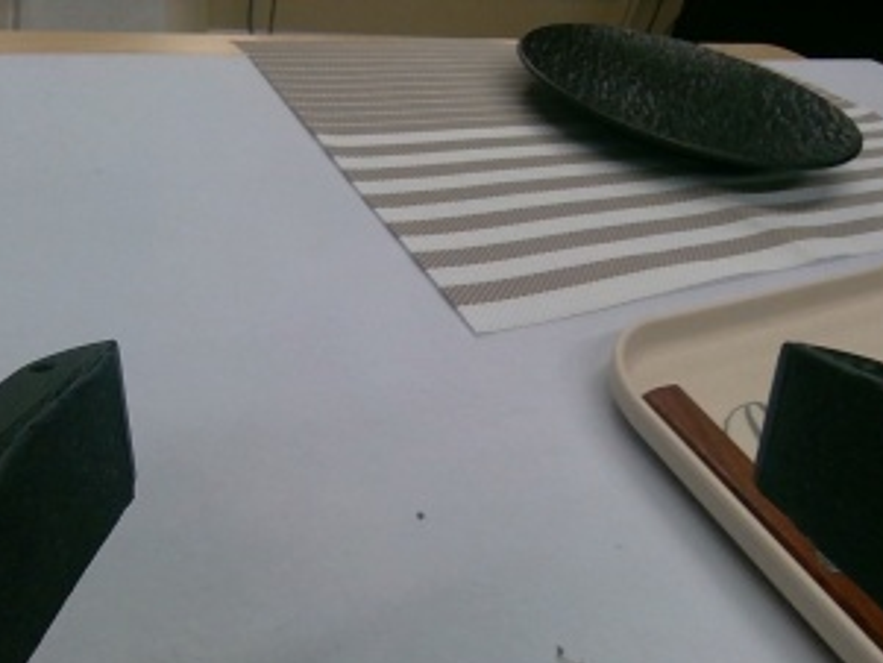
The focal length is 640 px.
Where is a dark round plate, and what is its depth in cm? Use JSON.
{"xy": [687, 95], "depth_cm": 42.2}
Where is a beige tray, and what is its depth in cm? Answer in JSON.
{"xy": [690, 365], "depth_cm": 22.2}
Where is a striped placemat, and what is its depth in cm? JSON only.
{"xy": [576, 221], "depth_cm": 28.9}
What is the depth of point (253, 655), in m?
0.136
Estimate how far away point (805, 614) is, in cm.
15.2
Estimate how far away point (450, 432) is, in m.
0.188
